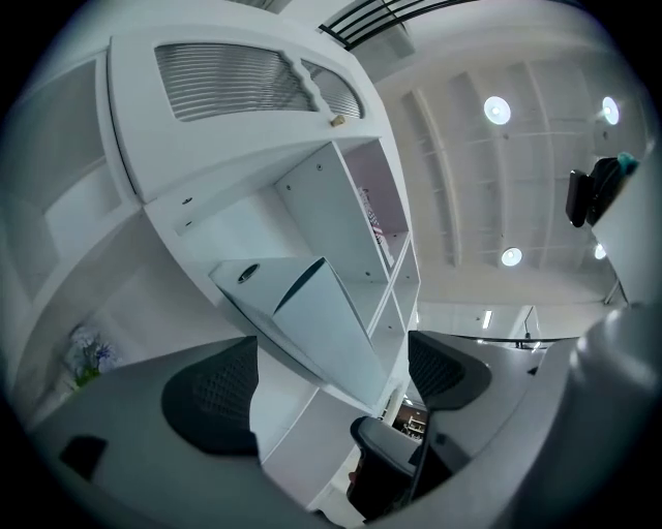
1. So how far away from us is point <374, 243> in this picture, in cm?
Approximately 38.6 cm.
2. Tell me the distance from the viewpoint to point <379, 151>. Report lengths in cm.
Approximately 49.1 cm.
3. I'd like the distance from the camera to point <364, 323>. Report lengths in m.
Approximately 0.366 m.
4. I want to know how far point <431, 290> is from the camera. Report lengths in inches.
Approximately 196.8 in.
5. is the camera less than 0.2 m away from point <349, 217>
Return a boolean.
False
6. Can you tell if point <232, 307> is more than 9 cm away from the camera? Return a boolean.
True
